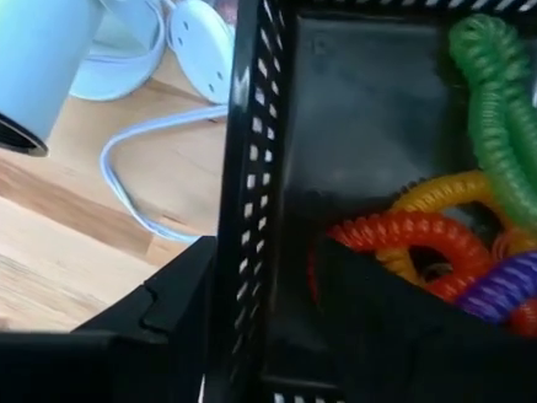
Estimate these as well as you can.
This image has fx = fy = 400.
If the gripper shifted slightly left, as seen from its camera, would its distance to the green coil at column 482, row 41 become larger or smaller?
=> larger
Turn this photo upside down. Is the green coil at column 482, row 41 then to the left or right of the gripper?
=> left
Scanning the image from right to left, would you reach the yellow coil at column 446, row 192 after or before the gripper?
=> before
